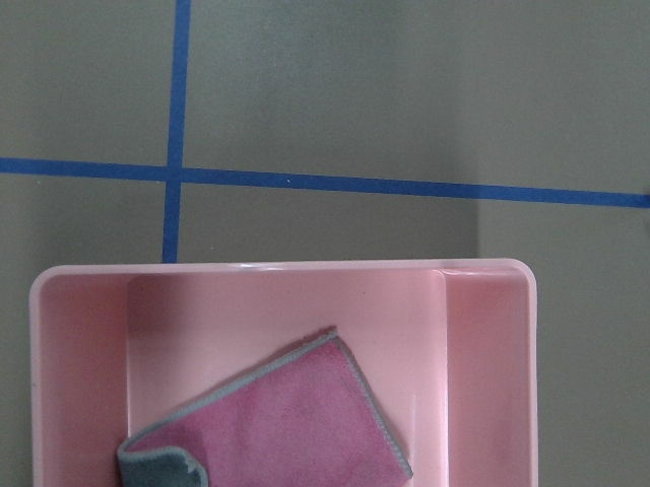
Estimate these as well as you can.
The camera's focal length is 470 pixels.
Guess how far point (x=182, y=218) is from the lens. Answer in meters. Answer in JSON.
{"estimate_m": 0.322}
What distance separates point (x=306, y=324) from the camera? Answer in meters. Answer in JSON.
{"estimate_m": 0.326}
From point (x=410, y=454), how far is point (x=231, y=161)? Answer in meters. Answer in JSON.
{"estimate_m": 0.242}
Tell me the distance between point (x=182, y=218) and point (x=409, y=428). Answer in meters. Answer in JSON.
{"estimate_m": 0.217}
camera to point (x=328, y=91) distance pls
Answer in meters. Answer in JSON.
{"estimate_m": 0.330}
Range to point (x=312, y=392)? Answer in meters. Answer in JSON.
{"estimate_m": 0.324}
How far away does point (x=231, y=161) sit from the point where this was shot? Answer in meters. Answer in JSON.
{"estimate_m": 0.325}
